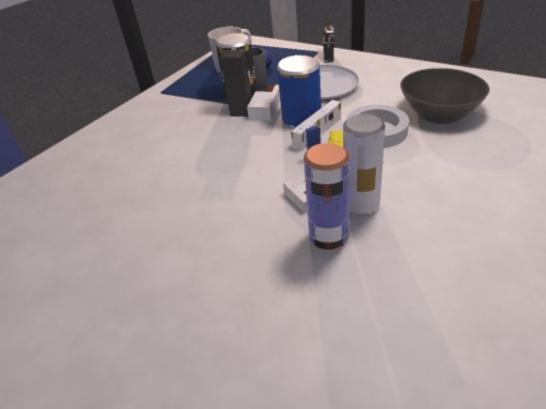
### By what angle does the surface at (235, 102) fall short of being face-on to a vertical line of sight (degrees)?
90

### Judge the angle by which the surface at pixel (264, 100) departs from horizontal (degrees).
0

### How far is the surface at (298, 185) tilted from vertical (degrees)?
90

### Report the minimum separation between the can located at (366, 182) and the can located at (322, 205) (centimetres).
2.9

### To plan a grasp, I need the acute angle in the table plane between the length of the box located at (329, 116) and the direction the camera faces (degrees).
43

